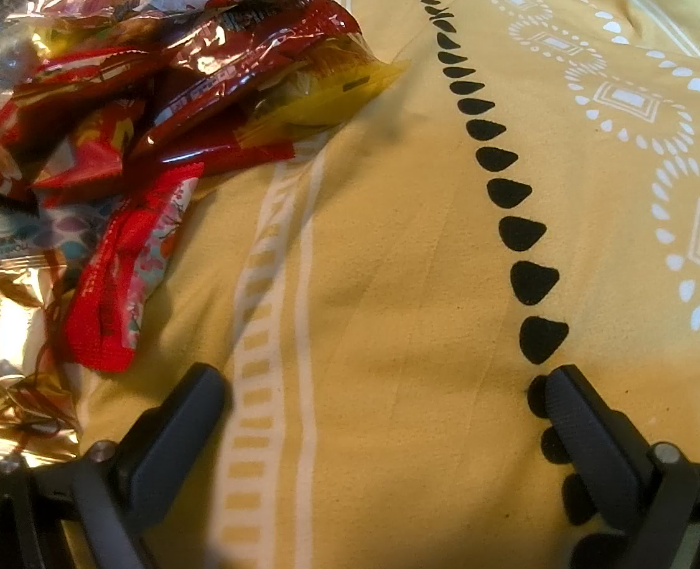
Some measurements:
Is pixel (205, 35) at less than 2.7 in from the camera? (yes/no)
No.
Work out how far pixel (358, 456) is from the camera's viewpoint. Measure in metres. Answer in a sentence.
Pixel (358, 456) sits 0.086 m from the camera.
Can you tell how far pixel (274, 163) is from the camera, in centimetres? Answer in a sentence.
Seen from the camera, pixel (274, 163) lies at a depth of 14.5 cm.
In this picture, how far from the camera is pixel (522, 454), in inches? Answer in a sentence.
Along the camera's viewing axis, pixel (522, 454) is 3.3 in out.
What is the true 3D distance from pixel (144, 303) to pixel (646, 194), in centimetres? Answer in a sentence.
From pixel (144, 303) to pixel (646, 194) it is 18.7 cm.
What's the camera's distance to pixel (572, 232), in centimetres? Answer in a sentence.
The camera is separated from pixel (572, 232) by 11.4 cm.
